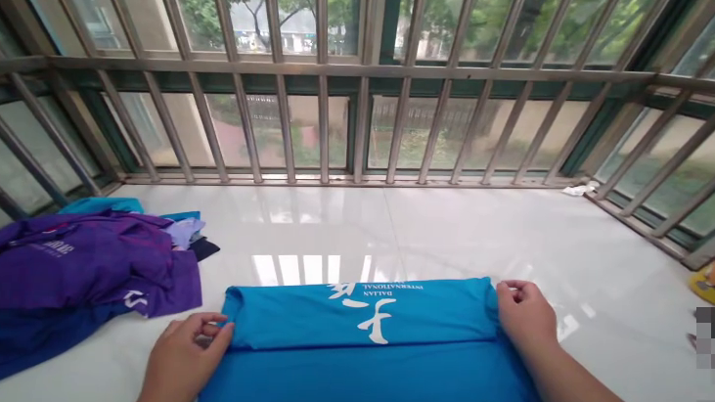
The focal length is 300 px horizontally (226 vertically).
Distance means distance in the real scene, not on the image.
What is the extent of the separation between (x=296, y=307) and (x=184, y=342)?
175 millimetres

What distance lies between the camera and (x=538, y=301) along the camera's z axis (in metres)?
0.499

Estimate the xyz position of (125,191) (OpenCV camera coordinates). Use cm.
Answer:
(-70.8, -3.9, 91.3)

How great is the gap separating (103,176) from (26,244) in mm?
465

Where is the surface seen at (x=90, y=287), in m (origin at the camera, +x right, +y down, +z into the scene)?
(-0.431, 0.183, 0.492)

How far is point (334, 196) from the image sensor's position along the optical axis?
0.994 metres

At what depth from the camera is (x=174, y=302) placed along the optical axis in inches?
21.53

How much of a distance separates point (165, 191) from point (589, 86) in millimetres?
1252

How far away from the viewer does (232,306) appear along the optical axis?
0.540 meters

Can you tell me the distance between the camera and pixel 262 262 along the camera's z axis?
126.4cm

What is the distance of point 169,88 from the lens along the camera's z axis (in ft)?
2.498

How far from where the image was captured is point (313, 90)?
76.0 cm

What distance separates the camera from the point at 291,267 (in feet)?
4.304

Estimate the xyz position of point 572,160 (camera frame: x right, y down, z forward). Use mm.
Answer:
(718, -180, 1020)

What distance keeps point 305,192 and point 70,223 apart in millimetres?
556

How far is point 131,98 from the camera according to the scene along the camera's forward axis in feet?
6.470
